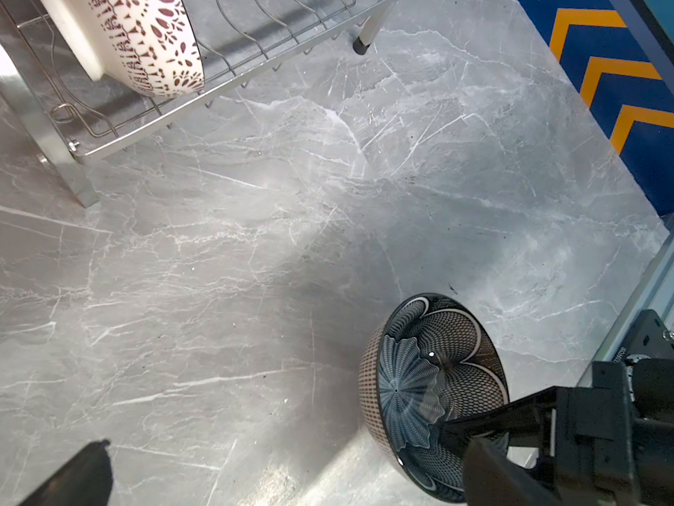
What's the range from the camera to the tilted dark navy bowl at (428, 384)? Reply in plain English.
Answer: About 0.280 m from the camera.
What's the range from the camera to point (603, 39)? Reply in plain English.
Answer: About 0.582 m from the camera.
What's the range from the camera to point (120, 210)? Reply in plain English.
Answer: About 0.259 m from the camera.
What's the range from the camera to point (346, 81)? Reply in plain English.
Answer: About 0.383 m from the camera.
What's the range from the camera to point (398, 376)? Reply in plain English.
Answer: About 0.270 m from the camera.
